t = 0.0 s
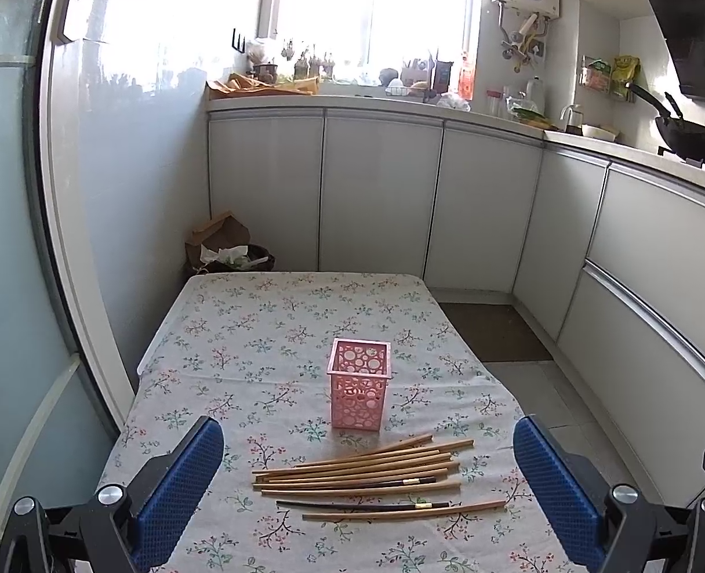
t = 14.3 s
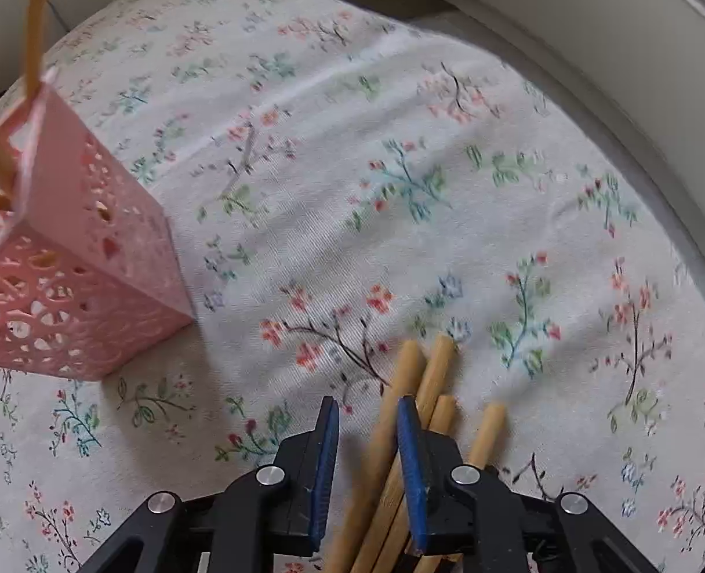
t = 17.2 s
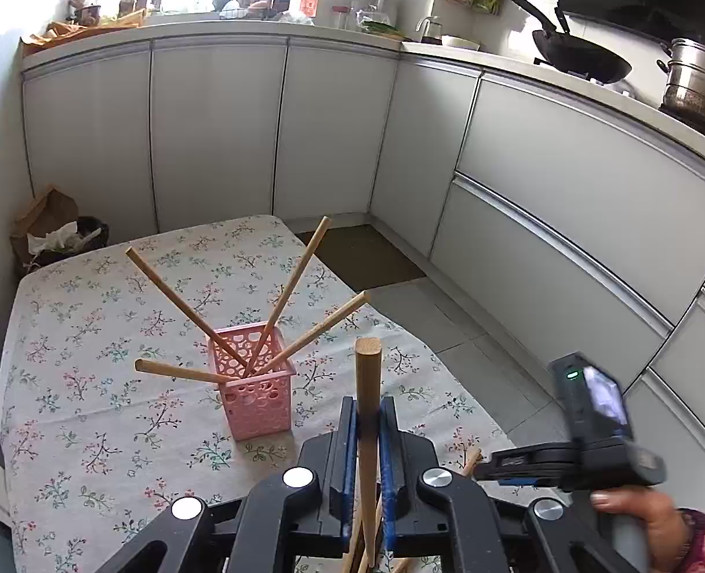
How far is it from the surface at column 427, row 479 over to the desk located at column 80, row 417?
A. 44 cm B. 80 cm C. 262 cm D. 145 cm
A.
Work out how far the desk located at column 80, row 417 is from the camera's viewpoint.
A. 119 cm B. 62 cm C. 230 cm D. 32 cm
D.
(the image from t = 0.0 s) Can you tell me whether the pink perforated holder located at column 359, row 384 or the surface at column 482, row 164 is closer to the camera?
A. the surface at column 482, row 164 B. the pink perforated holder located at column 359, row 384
B.
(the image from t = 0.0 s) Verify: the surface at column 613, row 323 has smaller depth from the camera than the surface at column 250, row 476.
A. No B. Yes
A.
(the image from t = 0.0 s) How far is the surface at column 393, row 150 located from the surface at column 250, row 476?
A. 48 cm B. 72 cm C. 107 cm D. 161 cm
C.
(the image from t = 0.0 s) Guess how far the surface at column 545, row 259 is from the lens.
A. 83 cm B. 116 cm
B.
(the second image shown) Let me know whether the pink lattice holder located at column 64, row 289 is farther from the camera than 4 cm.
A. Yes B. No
A.
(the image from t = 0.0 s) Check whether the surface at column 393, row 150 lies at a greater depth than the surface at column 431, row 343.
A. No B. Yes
B.
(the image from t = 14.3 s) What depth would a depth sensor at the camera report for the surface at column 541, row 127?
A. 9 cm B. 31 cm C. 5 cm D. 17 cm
D.
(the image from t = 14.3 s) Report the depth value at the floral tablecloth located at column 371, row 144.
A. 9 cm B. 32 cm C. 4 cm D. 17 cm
D.
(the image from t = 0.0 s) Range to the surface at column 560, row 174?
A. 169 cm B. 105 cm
B.
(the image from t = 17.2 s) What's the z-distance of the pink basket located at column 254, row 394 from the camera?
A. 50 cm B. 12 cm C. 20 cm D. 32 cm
D.
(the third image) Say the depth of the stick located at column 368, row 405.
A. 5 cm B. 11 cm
B.
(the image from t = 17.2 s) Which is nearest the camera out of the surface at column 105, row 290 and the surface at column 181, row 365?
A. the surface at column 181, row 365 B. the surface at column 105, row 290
A.
